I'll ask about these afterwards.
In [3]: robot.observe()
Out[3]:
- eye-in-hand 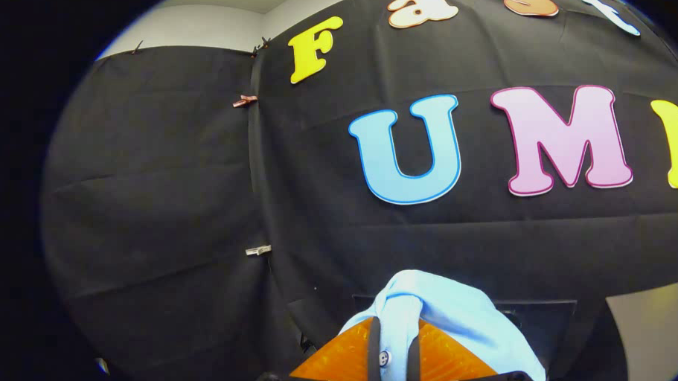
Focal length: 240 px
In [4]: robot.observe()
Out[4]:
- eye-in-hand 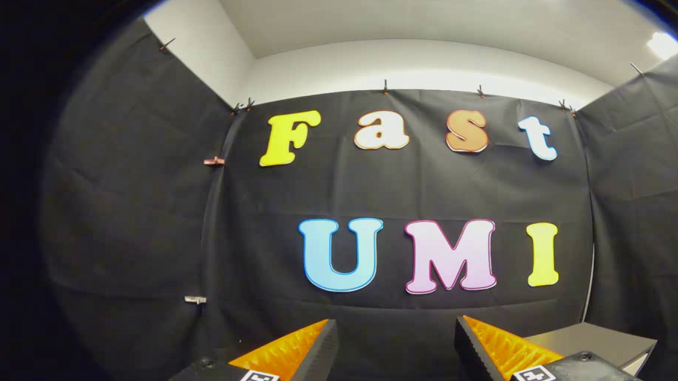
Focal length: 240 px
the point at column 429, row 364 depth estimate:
23 in
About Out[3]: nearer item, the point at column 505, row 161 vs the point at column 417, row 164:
the point at column 505, row 161
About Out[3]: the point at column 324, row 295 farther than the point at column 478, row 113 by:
13 in
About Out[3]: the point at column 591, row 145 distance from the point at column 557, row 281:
15 in
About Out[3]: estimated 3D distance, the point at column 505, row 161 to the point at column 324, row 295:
30 in
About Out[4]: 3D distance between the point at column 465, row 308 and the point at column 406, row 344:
10 in
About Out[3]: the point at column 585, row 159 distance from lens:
13 in
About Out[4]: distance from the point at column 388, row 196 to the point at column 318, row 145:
16 in
